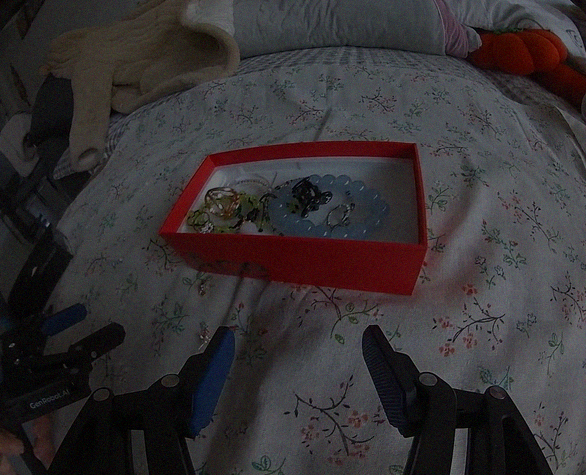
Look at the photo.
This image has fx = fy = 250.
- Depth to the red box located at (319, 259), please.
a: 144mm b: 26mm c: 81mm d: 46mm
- a
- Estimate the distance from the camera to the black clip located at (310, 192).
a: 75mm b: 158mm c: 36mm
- b
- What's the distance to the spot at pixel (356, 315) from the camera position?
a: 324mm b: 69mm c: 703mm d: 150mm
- d
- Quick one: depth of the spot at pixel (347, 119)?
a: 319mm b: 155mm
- a
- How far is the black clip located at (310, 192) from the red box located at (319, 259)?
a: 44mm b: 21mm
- a
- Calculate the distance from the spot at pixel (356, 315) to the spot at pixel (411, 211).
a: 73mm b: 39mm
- a
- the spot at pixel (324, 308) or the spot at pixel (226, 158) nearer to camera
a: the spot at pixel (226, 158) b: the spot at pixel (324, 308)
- b
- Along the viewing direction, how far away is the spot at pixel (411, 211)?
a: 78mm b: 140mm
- b
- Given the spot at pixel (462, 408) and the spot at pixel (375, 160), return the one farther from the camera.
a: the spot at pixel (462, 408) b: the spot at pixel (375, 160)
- b
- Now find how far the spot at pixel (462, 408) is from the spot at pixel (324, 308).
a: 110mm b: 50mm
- a
